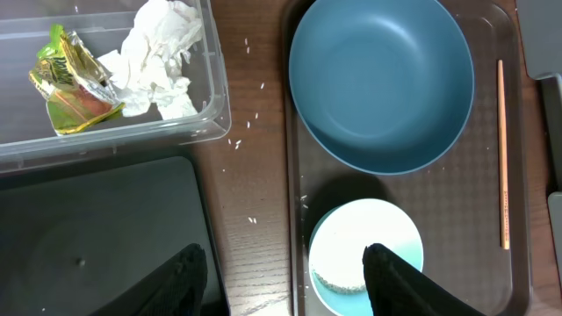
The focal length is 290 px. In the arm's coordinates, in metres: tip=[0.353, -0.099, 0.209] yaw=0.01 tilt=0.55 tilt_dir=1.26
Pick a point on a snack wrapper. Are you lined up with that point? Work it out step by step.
Snack wrapper: pixel (67, 74)
Going straight down, the gripper lands at: (244, 201)
Gap right in the image ≈ -0.166 m
Gap up in the image ≈ 0.118 m
Image right, in the arm's axes = (cos(yaw), sin(yaw)) = (cos(0.01), sin(0.01)) = (1.000, 0.010)
Image up, in the arm's axes = (-sin(yaw), cos(yaw)) = (-0.010, 1.000)
Move = gap right * image right + gap up * image up = -0.166 * (1.000, 0.010) + 0.118 * (-0.010, 1.000) = (-0.167, 0.116) m
New position = tip + move = (0.353, -0.099) + (-0.167, 0.116) = (0.186, 0.017) m
Distance to move = sqrt((-0.167)^2 + 0.116^2) = 0.203 m
Lined up (within 0.02 m)? 0.203 >= 0.02, so no
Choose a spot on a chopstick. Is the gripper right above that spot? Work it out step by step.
Chopstick: pixel (502, 131)
Going straight down, the gripper lands at: (244, 201)
Gap right in the image ≈ 0.324 m
Gap up in the image ≈ 0.087 m
Image right, in the arm's axes = (cos(yaw), sin(yaw)) = (cos(0.01), sin(0.01)) = (1.000, 0.010)
Image up, in the arm's axes = (-sin(yaw), cos(yaw)) = (-0.010, 1.000)
Move = gap right * image right + gap up * image up = 0.324 * (1.000, 0.010) + 0.087 * (-0.010, 1.000) = (0.323, 0.090) m
New position = tip + move = (0.353, -0.099) + (0.323, 0.090) = (0.676, -0.009) m
Distance to move = sqrt(0.323^2 + 0.090^2) = 0.335 m
Lined up (within 0.02 m)? 0.335 >= 0.02, so no
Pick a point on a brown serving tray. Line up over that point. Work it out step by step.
Brown serving tray: pixel (445, 194)
Going straight down, the gripper lands at: (244, 201)
Gap right in the image ≈ 0.242 m
Gap up in the image ≈ 0.007 m
Image right, in the arm's axes = (cos(yaw), sin(yaw)) = (cos(0.01), sin(0.01)) = (1.000, 0.010)
Image up, in the arm's axes = (-sin(yaw), cos(yaw)) = (-0.010, 1.000)
Move = gap right * image right + gap up * image up = 0.242 * (1.000, 0.010) + 0.007 * (-0.010, 1.000) = (0.242, 0.009) m
New position = tip + move = (0.353, -0.099) + (0.242, 0.009) = (0.595, -0.090) m
Distance to move = sqrt(0.242^2 + 0.009^2) = 0.242 m
Lined up before moving (within 0.02 m)? 0.242 >= 0.02, so no
